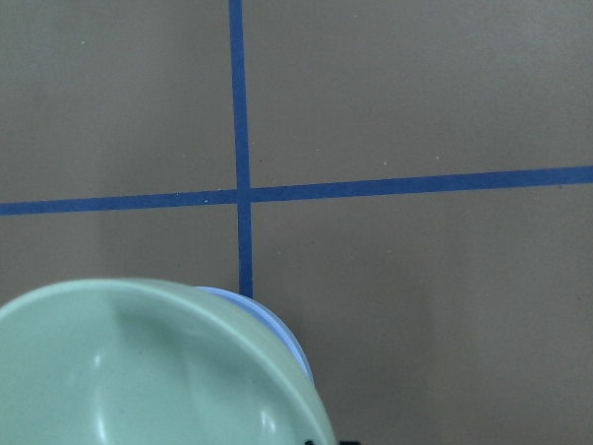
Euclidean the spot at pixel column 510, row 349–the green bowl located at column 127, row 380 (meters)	0.218
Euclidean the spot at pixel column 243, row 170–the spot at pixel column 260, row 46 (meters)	0.089
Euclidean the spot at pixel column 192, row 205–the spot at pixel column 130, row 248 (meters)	0.060
